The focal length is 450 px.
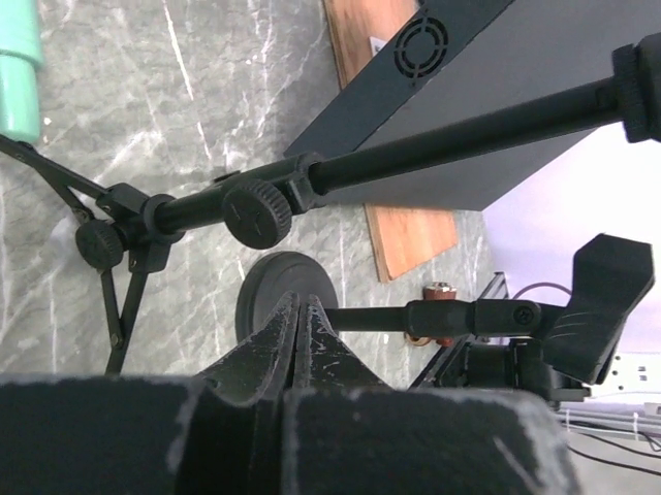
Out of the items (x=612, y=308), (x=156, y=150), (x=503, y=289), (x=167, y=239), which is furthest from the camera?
(x=503, y=289)

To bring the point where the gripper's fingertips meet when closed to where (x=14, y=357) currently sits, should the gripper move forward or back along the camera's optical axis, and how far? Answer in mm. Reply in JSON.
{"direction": "forward", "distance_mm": 54}

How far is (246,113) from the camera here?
0.348 metres

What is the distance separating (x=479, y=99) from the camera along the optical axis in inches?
13.46

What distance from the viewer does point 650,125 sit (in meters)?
0.092

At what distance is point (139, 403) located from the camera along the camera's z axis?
0.108ft

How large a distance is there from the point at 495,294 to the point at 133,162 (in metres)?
0.709

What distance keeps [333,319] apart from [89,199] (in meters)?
0.178

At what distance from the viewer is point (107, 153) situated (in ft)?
0.826

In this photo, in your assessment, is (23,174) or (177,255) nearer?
(23,174)

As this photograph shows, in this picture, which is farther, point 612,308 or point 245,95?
point 245,95

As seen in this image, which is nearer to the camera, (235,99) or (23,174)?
(23,174)

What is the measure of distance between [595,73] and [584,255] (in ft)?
0.891

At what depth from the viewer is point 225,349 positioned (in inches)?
12.01

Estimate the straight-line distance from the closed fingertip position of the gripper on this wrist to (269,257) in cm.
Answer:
19.7

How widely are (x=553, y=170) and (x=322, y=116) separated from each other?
59.2cm

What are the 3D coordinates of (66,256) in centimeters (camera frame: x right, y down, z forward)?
(-13.7, 0.5, 22.7)

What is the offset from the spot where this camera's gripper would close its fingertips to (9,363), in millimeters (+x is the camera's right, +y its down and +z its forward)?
(-140, 36, 52)

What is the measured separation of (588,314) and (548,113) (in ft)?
0.529

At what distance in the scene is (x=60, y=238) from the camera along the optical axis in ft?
0.741

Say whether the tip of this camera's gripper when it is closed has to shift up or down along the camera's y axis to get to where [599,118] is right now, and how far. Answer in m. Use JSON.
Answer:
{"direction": "up", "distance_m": 0.047}

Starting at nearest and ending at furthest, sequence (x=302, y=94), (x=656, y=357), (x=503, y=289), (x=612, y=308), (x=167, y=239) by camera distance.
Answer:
(x=167, y=239) → (x=612, y=308) → (x=302, y=94) → (x=656, y=357) → (x=503, y=289)

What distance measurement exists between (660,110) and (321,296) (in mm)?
298

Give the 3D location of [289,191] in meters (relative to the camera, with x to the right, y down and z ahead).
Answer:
(-0.013, -0.017, 0.137)

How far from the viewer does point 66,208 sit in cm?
23.0

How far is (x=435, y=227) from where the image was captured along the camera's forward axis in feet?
1.962

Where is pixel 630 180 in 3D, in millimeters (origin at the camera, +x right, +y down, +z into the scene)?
(480, -107, 718)
